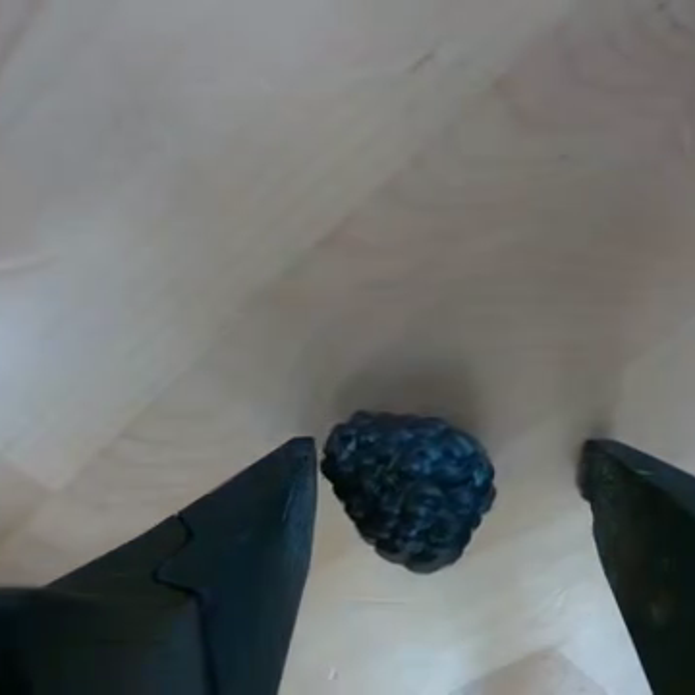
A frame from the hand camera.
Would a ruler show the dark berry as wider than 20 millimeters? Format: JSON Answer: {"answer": true}
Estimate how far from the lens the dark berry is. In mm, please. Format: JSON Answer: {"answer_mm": 105}
